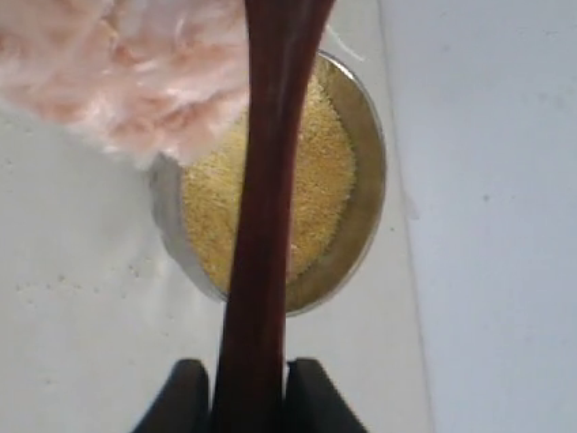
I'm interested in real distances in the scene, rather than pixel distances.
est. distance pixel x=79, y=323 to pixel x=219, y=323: 3.5 inches
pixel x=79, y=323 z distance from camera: 13.3 inches
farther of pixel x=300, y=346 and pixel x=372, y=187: Pixel x=300, y=346
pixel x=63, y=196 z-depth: 12.8 inches
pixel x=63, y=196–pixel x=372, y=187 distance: 6.6 inches
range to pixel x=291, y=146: 4.2 inches
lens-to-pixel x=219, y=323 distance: 15.6 inches
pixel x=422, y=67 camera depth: 17.5 inches
